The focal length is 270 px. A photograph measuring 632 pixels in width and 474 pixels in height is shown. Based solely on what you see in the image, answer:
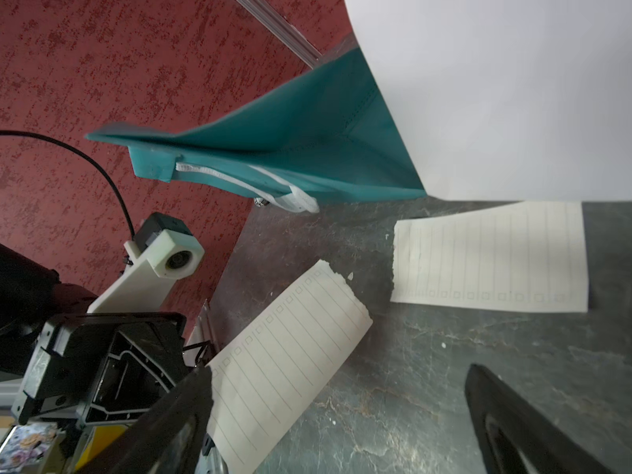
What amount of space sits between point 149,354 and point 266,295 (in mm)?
261

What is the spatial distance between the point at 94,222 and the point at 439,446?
767 mm

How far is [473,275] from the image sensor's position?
0.185 metres

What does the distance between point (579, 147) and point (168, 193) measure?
0.763 metres

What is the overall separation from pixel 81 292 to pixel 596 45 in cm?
40.3

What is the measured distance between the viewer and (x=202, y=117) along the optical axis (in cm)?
70.1

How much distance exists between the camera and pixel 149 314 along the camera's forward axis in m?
0.251

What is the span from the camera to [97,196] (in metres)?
0.639

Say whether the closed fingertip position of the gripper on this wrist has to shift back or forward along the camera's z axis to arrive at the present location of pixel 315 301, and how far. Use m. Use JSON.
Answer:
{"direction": "forward", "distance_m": 0.121}

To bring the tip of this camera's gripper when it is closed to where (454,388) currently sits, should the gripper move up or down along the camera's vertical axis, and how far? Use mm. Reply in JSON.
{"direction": "down", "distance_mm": 44}

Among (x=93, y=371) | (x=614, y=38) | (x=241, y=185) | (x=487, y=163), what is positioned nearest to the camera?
(x=614, y=38)

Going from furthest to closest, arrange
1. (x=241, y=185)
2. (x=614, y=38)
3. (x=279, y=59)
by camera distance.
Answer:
(x=279, y=59) → (x=241, y=185) → (x=614, y=38)

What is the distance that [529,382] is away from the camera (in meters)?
0.139

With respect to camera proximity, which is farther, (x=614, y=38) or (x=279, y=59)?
(x=279, y=59)

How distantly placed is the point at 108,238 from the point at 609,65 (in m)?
0.823

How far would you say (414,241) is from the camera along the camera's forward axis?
0.236m

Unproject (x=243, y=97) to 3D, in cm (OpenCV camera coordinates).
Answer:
(-19.5, -35.5, 73.5)

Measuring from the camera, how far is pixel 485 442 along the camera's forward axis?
82 millimetres

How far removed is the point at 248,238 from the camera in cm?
66.6

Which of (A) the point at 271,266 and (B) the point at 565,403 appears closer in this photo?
(B) the point at 565,403

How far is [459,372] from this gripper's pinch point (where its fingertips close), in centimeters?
12.1

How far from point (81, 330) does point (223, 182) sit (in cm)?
18.3

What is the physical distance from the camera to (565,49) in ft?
0.302

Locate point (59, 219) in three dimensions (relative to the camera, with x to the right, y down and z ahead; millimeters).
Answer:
(-551, -37, 617)

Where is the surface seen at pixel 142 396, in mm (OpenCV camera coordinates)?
(-131, 113, 215)

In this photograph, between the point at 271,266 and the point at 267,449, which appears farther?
the point at 271,266

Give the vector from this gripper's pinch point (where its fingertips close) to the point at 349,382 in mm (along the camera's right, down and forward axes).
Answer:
(24, 75, 149)
